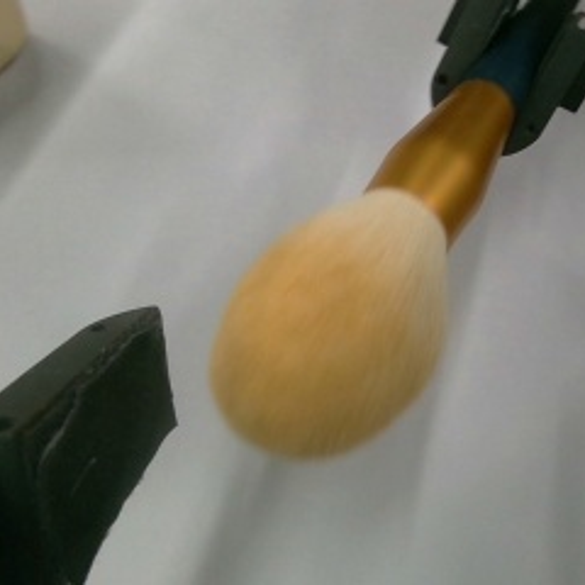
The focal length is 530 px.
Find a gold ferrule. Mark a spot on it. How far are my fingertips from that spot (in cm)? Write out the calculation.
Where the fingertips would meet: at (401, 328), depth ≈ 11.4 cm
Gold ferrule: at (439, 164), depth ≈ 10.2 cm
Ahead = object depth − fingertip depth = 10.2 − 11.4 = -1.2 cm
Right of the fingertips ≈ 0.7 cm
Down from the fingertips ≈ -3.2 cm
Total distance = √(ahead² + right² + down²) = √((-1.2)² + 0.7² + (-3.2)²) = 3.5 cm
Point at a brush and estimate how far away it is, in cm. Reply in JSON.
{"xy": [327, 344], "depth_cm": 9.4}
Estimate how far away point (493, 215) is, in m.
0.203
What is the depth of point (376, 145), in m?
0.209
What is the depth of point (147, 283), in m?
0.172
